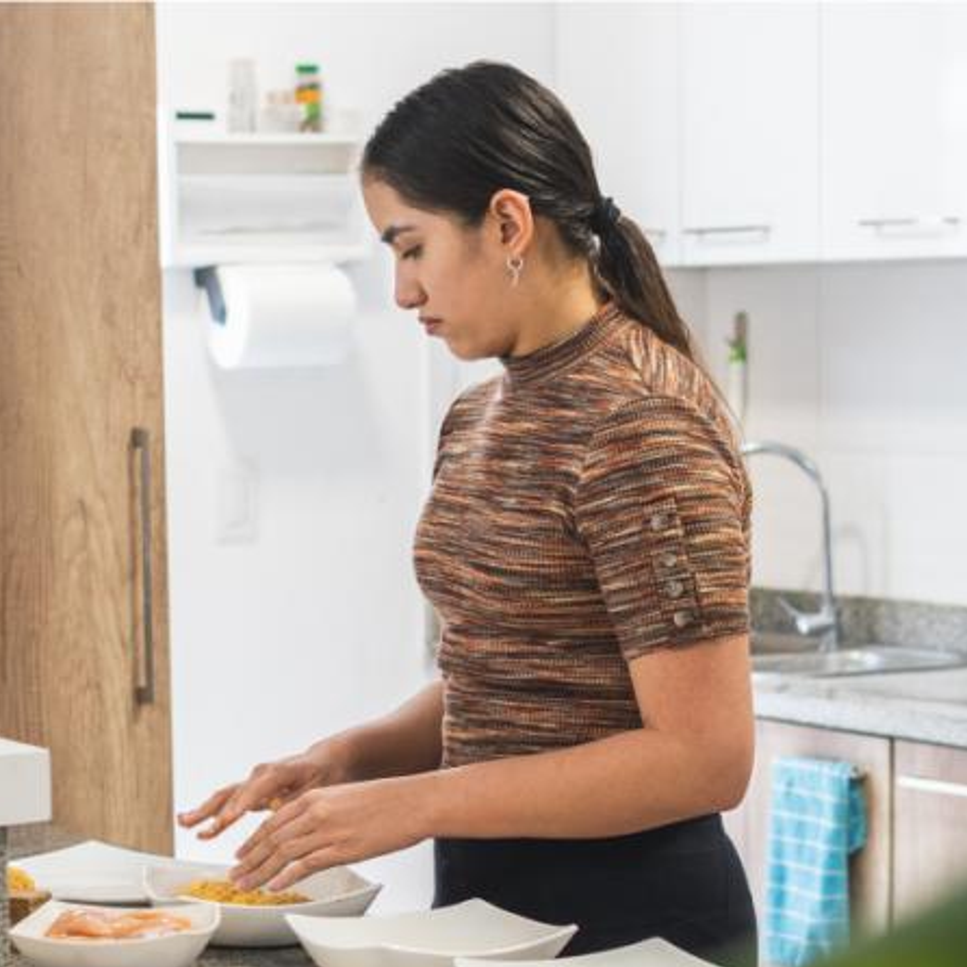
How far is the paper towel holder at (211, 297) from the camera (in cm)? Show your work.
Endpoints: (203, 266), (220, 324)
Physical span: about 11.1 cm
Span in pixels = sqrt((220 - 203)^2 + (324 - 266)^2) = 60 px
Focal length: about 2360 px
Distance = focal length * physical span / span in pixels = 2360 * 11.1 / 60 = 436.6 cm
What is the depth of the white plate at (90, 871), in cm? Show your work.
Endpoints: (13, 869), (166, 870)
Physical span: about 14.4 cm
Span in pixels = sqrt((166 - 13)^2 + (870 - 869)^2) = 153 px
Distance = focal length * physical span / span in pixels = 2360 * 14.4 / 153 = 222.1 cm
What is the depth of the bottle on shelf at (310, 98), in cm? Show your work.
Endpoints: (308, 63), (308, 132)
Physical span: about 12.9 cm
Span in pixels = 132 - 63 = 69 px
Distance = focal length * physical span / span in pixels = 2360 * 12.9 / 69 = 441.2 cm
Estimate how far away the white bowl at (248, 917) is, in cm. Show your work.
Endpoints: (145, 885), (377, 897)
Physical span: about 20.0 cm
Span in pixels = sqrt((377 - 145)^2 + (897 - 885)^2) = 232 px
Distance = focal length * physical span / span in pixels = 2360 * 20.0 / 232 = 203.4 cm
